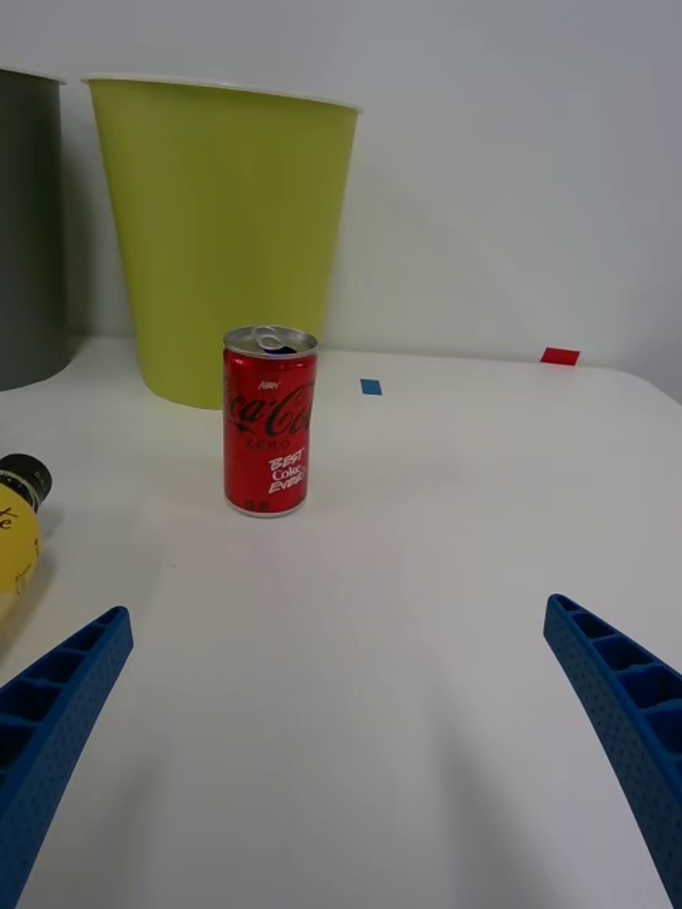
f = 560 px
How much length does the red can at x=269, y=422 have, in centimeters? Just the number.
11
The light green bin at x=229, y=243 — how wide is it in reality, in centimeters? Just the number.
17
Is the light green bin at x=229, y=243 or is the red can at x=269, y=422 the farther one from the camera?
light green bin
